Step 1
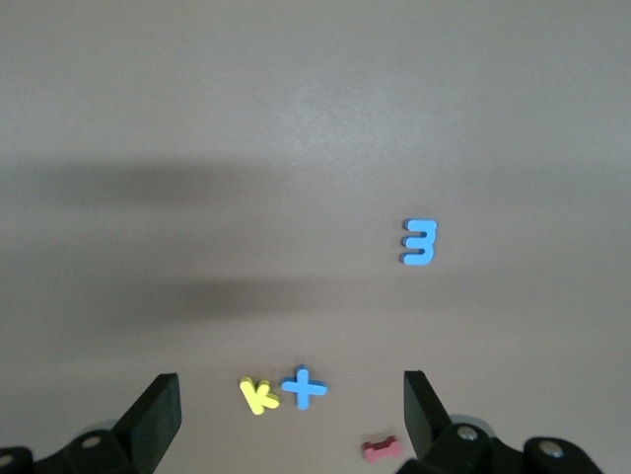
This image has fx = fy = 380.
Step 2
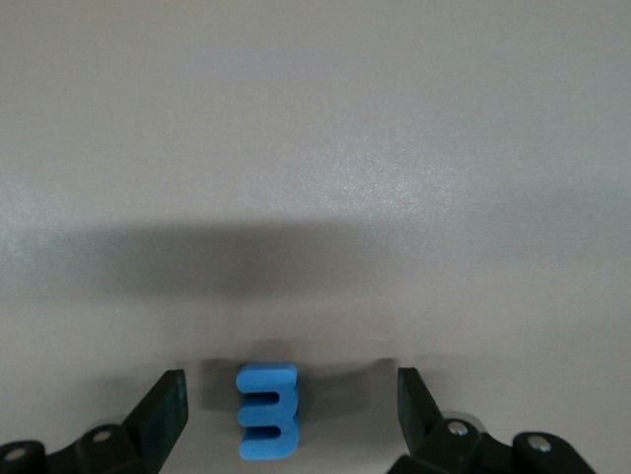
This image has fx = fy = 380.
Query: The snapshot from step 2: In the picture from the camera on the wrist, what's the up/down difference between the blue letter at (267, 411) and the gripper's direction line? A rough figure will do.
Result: You need 7 mm down.
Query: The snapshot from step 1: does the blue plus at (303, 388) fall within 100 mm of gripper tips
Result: No.
